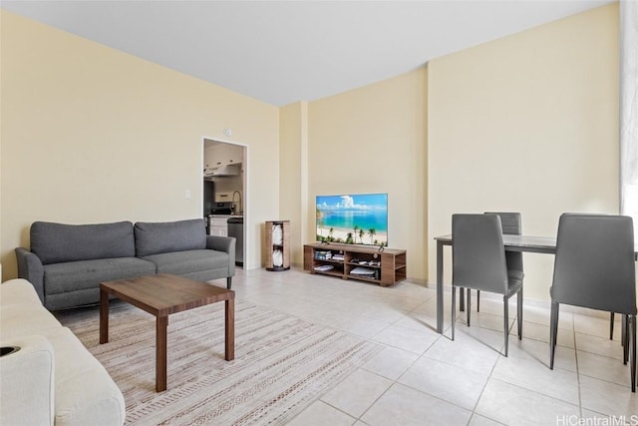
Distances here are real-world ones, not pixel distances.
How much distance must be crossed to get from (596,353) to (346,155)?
3.60m

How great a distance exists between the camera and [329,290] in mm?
3736

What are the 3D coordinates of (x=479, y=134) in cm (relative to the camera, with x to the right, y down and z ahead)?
(185, -91, 345)

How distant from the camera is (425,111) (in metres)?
3.94

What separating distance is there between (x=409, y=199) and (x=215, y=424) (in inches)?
135

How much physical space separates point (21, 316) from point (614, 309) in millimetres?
3300

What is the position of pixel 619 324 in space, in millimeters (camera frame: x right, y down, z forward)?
(2636, 979, 2625)

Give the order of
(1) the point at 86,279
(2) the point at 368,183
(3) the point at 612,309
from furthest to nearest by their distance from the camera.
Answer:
1. (2) the point at 368,183
2. (1) the point at 86,279
3. (3) the point at 612,309

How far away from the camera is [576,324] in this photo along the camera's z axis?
2.63m

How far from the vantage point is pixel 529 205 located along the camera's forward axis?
10.3 feet

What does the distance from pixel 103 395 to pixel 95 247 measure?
8.83ft

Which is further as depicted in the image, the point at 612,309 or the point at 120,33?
the point at 120,33

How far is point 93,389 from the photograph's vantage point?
98cm

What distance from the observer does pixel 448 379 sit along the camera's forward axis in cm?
178

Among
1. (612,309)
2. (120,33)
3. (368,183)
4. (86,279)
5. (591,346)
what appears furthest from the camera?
(368,183)

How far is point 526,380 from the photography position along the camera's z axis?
1771 mm

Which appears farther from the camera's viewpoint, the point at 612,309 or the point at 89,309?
the point at 89,309

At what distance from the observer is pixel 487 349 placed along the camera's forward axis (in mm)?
2160

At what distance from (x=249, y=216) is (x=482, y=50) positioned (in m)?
3.95

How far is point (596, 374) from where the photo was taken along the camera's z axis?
1823mm

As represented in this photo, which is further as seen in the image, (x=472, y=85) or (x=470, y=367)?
(x=472, y=85)

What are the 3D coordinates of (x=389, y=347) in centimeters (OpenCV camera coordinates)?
(52, 99, 219)

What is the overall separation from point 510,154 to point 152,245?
13.8ft
